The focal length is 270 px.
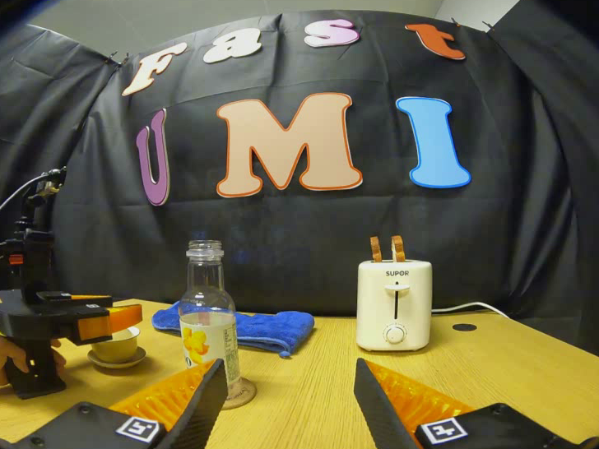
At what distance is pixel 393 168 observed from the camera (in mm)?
639

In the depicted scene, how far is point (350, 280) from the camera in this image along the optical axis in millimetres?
647

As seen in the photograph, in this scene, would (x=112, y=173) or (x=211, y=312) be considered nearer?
(x=211, y=312)

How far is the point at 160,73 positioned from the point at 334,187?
0.974m

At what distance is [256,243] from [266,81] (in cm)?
58.4

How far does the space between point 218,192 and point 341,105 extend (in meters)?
0.450

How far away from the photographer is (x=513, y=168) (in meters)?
0.556

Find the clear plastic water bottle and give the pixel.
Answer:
[207, 322]

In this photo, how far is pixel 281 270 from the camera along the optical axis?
0.686 m

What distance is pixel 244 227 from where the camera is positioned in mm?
713

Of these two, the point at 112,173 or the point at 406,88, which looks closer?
the point at 406,88

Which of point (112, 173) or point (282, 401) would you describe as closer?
point (282, 401)

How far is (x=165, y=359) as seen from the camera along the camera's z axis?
0.346m

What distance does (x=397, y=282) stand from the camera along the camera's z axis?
1.298ft

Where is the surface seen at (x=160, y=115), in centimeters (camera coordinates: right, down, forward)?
(-48.0, -44.8, 76.5)

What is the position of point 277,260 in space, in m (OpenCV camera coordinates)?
(-0.058, 0.107, 0.689)

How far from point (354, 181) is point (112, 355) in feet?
2.154

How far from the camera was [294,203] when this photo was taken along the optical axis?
685mm
